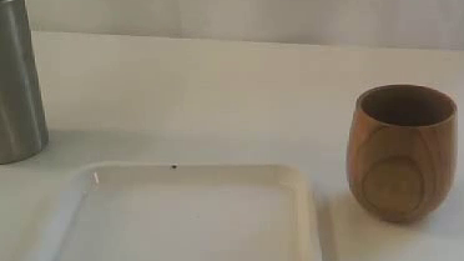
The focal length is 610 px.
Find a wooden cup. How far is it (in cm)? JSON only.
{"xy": [406, 152], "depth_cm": 41.2}
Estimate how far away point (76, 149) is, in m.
0.54
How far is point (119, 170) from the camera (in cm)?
49.4
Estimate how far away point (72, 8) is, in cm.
76.0
